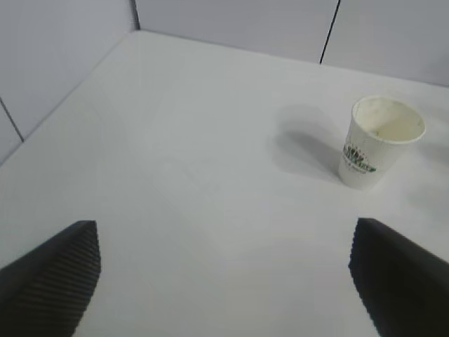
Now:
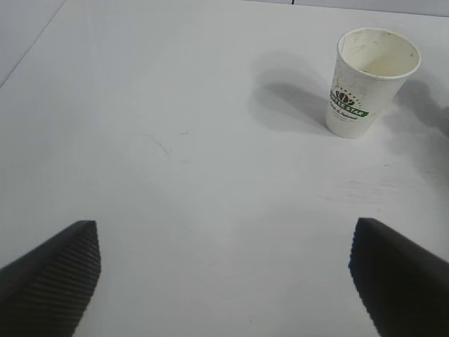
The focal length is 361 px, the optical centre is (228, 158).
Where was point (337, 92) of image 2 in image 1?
[349, 147]
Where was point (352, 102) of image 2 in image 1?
[361, 158]
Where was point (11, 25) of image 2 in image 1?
[75, 57]
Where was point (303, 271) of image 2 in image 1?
[300, 305]
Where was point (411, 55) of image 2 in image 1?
[418, 125]
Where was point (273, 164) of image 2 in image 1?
[285, 204]
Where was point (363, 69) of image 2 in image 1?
[373, 131]
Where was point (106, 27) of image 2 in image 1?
[153, 66]
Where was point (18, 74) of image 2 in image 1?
[74, 98]
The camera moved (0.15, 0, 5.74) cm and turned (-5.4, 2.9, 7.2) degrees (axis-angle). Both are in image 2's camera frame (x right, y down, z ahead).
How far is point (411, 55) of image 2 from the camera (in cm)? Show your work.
Same point in image 1: (418, 125)
Lens distortion: small
With the camera's turn undone = (418, 125) rotated by (5.4, -2.9, -7.2) degrees = (390, 69)
Parallax in x = 390 − 411 = -21 px
Pixels from centre = 390 − 228 = 162 px
Depth = (focal length × move right − pixels from centre × move ahead) / parallax = (361 × 0.15 − 162 × 5.74) / (-21) = (54.15 − 929.88) / (-21) = -875.73 / (-21) = 41.7 cm
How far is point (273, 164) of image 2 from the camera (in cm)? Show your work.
Same point in image 1: (285, 204)
Lens distortion: small
With the camera's turn undone = (285, 204) rotated by (5.4, -2.9, -7.2) degrees = (269, 163)
Parallax in x = 269 − 273 = -4 px, too small to triangulate
Estimated depth ≈ 45.5 cm
